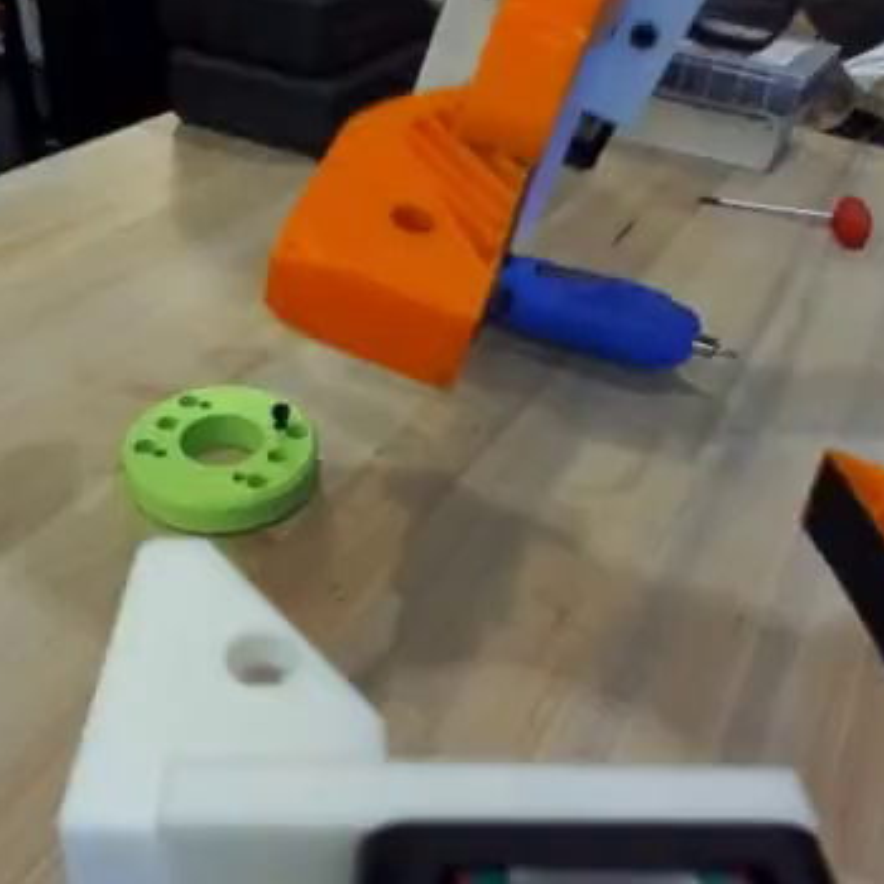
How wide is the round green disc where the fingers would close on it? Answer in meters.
To fit around the round green disc, the fingers should spread 0.086 m.
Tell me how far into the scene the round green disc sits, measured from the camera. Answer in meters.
As far as I can tell, the round green disc is 0.443 m from the camera.
